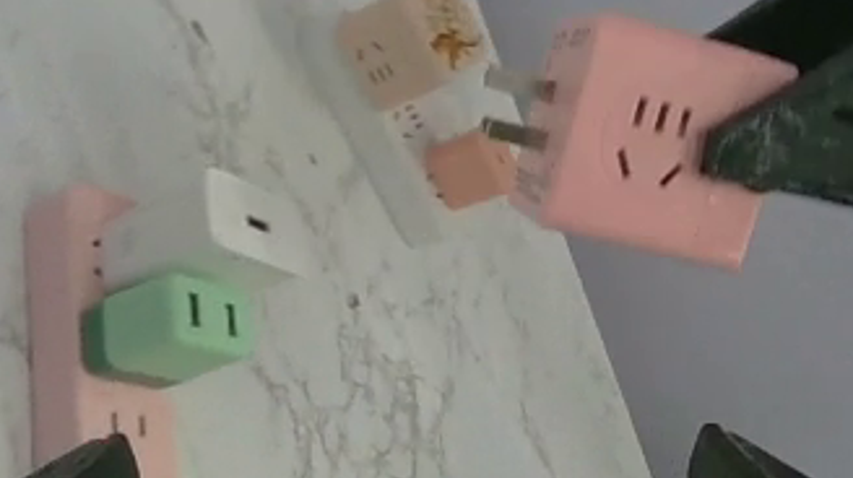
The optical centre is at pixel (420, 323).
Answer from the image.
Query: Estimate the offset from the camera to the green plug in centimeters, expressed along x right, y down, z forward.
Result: (-8.5, 0.3, 33.8)
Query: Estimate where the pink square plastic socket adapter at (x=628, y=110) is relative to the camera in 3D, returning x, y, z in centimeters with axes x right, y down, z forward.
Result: (5.5, -5.6, 26.9)
